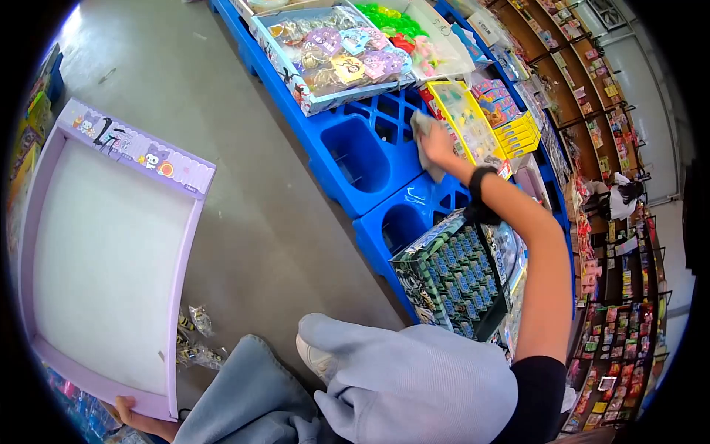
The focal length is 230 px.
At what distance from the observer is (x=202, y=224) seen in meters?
0.393

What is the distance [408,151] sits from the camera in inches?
17.49

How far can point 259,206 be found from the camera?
44.1 cm

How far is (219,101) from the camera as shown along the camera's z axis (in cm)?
43.5

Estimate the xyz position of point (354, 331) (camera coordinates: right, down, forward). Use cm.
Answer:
(0.0, 11.3, 20.7)

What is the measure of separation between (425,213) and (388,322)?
279 mm

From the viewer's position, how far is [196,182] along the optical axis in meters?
0.208

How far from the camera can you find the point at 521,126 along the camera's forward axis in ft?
1.693

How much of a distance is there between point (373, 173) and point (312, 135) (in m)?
0.160

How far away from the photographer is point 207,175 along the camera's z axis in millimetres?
216

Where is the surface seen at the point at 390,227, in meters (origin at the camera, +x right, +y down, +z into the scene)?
(0.083, 0.021, 0.515)

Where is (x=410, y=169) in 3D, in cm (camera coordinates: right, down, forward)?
(11.4, -9.7, 43.9)

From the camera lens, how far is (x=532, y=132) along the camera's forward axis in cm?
54.1

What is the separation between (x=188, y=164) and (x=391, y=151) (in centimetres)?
35.5

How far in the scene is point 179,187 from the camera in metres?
0.193

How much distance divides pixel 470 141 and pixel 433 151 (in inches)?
9.46

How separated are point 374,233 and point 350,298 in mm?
185
